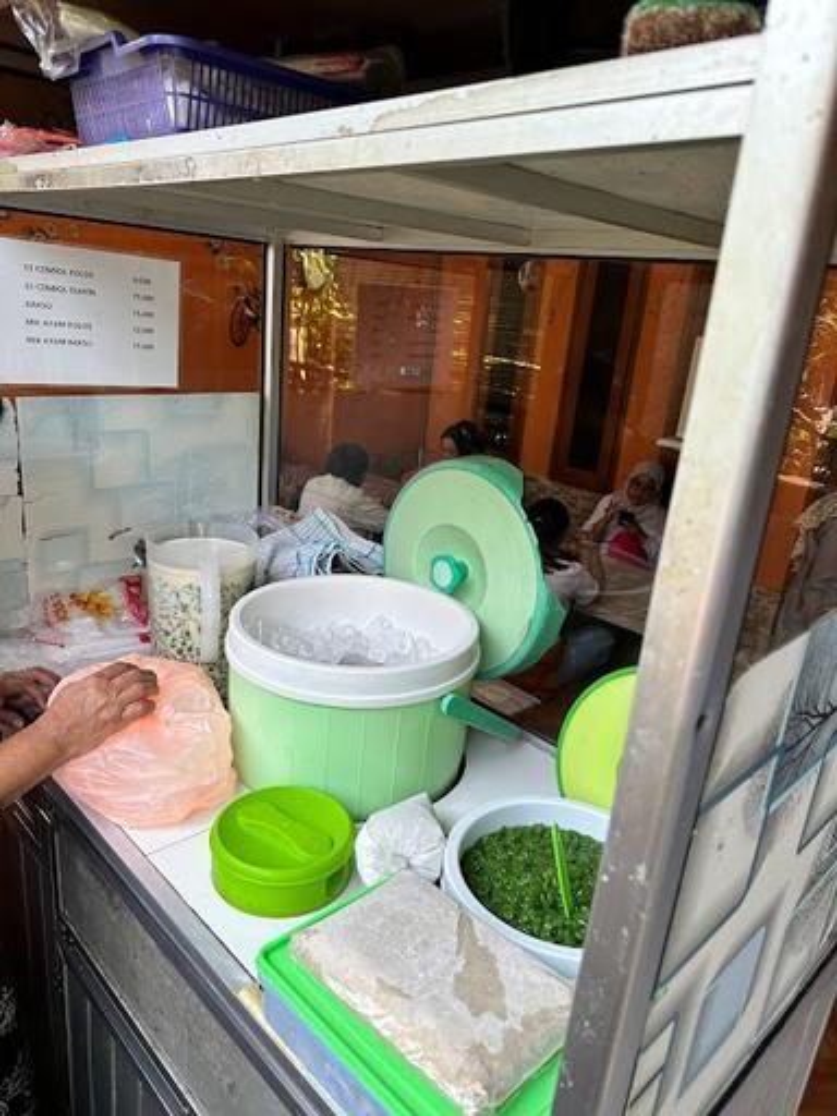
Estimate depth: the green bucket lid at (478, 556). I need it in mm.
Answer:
1303 millimetres
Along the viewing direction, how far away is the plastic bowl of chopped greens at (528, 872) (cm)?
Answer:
100.8 centimetres
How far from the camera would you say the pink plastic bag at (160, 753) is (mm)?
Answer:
1114 millimetres
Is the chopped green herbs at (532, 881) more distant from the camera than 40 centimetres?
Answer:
Yep
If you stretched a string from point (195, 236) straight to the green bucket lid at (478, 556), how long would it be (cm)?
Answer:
64.9 centimetres
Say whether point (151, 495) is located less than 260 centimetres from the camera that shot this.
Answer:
Yep
